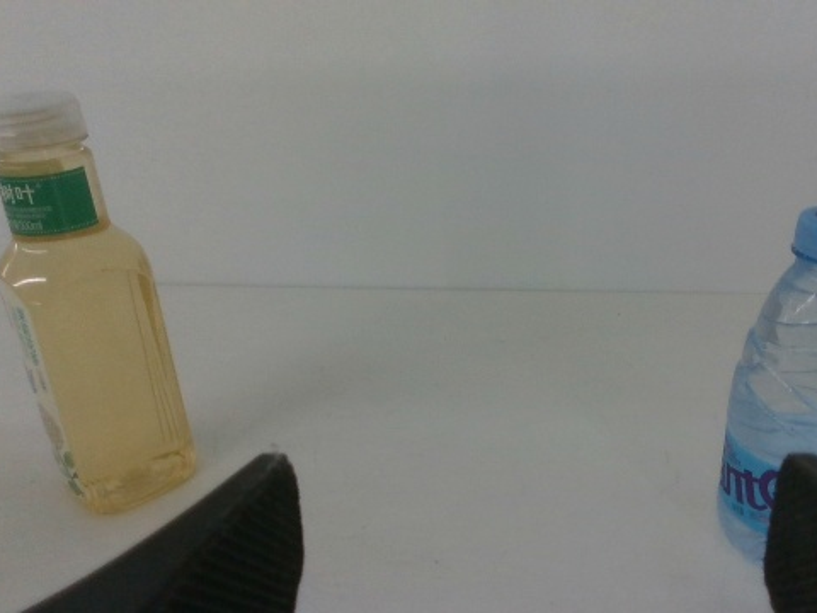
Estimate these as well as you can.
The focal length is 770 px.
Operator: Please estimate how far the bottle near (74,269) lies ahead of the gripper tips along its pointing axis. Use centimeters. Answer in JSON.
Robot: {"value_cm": 22.5}
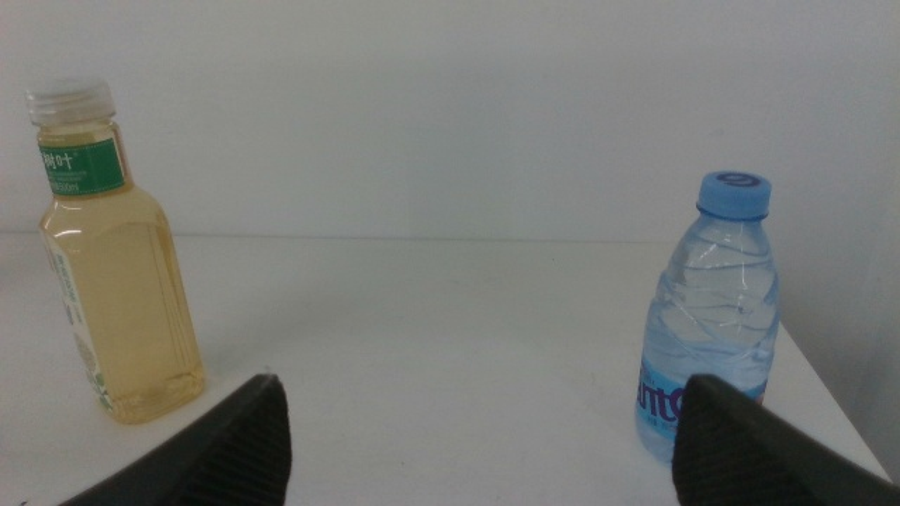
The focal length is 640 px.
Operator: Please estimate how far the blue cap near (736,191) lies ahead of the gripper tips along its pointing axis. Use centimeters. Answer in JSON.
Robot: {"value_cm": 18.3}
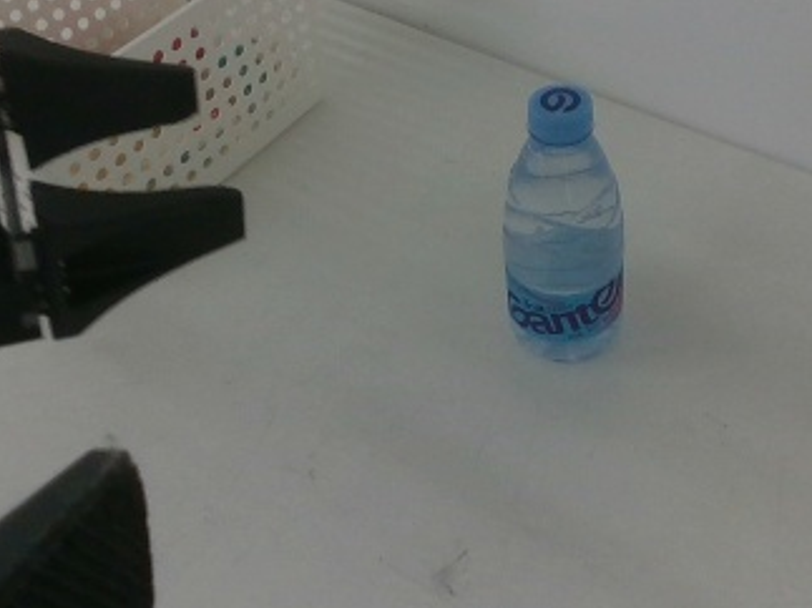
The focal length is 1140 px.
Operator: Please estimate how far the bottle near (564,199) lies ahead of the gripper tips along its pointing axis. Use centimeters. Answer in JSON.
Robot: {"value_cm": 42.4}
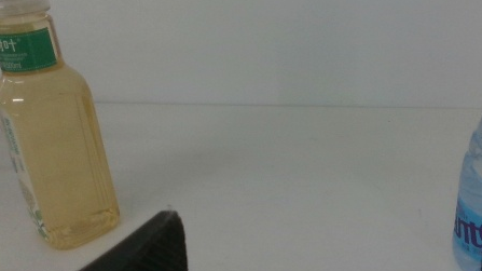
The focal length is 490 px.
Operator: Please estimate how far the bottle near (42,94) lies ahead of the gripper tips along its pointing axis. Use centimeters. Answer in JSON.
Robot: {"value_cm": 22.3}
